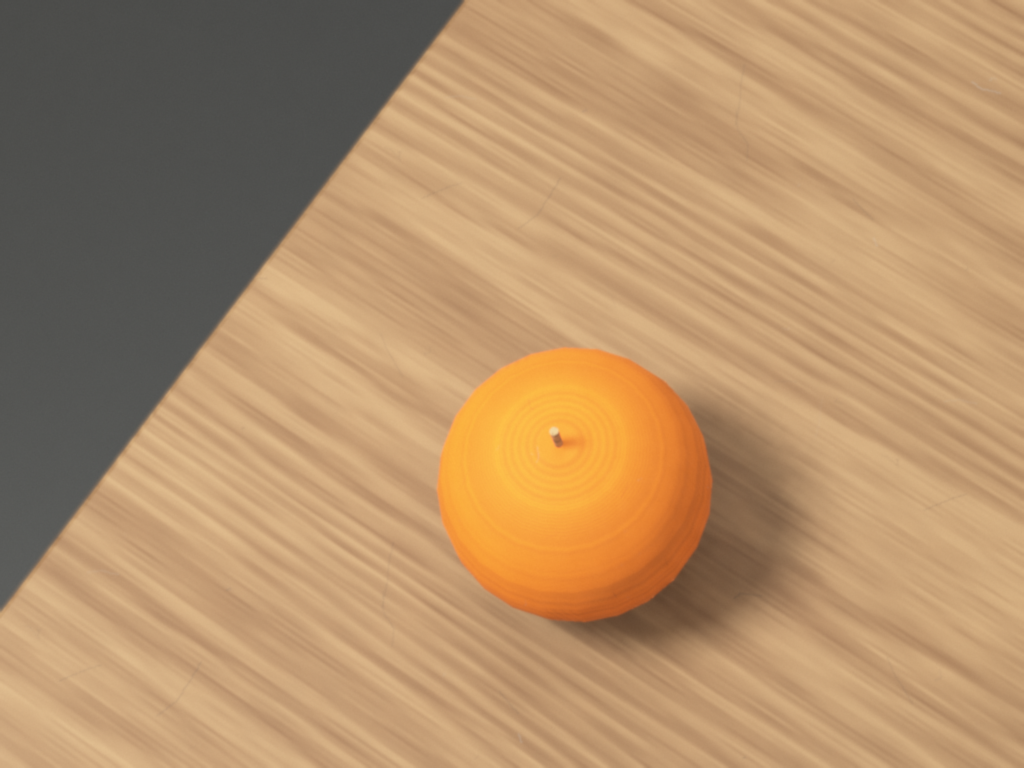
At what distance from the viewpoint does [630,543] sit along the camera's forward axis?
1.01 metres

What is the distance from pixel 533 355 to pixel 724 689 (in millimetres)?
111

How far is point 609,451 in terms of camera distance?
100.6 cm

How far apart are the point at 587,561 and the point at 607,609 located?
0.02m

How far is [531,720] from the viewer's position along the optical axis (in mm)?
1056

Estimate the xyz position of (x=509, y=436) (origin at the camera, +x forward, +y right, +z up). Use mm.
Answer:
(1012, -1, -14)

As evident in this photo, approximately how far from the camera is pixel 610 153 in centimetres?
111.4

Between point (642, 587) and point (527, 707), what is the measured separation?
60mm

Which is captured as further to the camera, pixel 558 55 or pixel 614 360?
pixel 558 55

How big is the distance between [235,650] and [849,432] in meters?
0.19

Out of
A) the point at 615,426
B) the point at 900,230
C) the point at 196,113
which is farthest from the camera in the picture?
the point at 196,113

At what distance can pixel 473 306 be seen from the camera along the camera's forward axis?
1.10 m

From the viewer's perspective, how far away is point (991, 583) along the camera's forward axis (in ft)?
3.45

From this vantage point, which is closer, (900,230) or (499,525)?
(499,525)

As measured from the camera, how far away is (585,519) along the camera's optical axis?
1.00 m

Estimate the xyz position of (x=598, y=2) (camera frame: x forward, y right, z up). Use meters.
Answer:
(1.132, 0.027, 0.118)

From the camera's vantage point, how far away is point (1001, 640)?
3.427ft

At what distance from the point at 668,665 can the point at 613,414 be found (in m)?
0.09

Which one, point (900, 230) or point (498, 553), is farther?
point (900, 230)

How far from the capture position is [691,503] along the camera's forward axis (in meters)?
1.02

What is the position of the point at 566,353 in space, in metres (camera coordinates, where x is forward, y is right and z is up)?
(1.030, 0.015, 0.009)

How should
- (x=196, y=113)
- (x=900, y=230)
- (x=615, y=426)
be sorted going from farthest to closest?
1. (x=196, y=113)
2. (x=900, y=230)
3. (x=615, y=426)

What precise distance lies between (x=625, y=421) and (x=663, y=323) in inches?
3.43
